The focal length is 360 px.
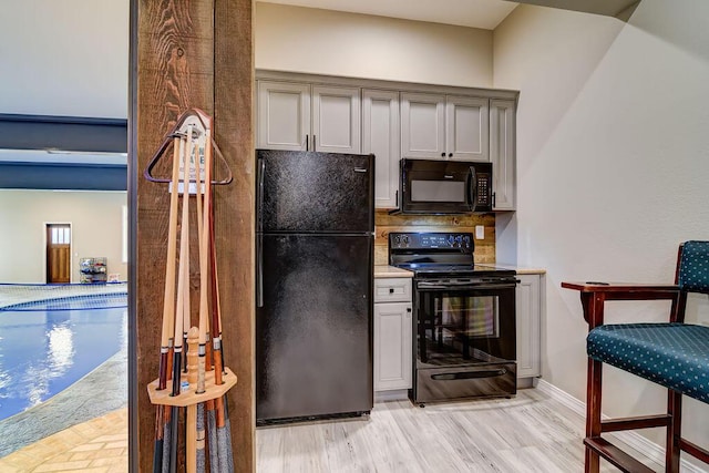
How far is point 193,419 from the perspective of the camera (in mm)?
1010

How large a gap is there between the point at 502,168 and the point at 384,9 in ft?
5.46

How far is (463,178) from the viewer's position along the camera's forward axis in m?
2.88

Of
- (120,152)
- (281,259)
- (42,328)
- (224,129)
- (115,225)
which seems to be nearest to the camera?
(224,129)

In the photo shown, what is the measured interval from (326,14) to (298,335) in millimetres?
2610

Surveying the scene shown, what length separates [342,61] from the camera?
3055mm

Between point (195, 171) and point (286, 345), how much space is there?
140 centimetres

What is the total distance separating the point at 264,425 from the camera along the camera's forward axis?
2.21m

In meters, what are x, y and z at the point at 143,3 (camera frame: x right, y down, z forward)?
(-0.69, -0.76, 1.17)

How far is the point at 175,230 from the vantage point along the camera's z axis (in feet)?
3.34

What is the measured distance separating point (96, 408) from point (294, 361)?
5.13 feet

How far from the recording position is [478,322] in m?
2.55

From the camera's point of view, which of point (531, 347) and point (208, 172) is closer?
point (208, 172)

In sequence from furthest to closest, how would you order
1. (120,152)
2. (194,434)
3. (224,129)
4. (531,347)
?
(120,152)
(531,347)
(224,129)
(194,434)

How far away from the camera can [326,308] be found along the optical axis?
2.24 m

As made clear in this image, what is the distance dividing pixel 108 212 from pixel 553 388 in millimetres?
9893

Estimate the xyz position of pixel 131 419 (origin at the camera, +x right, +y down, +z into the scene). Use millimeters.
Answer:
(-756, 619, 1214)

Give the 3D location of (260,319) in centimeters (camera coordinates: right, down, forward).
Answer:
(-56, 50, 216)

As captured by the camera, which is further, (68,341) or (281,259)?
(68,341)

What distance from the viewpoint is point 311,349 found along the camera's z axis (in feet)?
7.30

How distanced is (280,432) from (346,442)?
414 mm

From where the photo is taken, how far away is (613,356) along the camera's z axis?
4.57 feet

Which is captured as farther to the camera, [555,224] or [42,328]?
[42,328]
